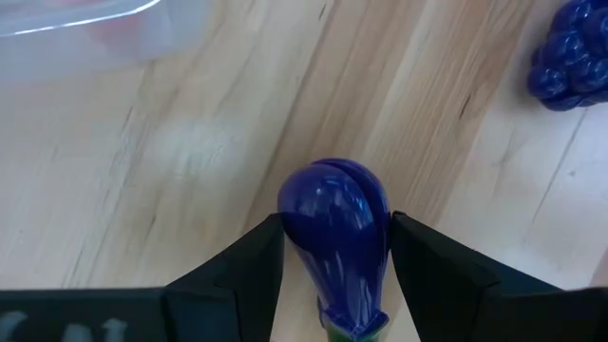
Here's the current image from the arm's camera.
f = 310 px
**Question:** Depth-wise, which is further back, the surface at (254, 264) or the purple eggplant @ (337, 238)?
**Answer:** The purple eggplant @ (337, 238).

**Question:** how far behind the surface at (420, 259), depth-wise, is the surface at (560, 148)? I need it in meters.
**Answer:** 0.053 meters.

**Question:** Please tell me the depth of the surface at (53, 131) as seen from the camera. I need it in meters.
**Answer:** 0.107 meters.

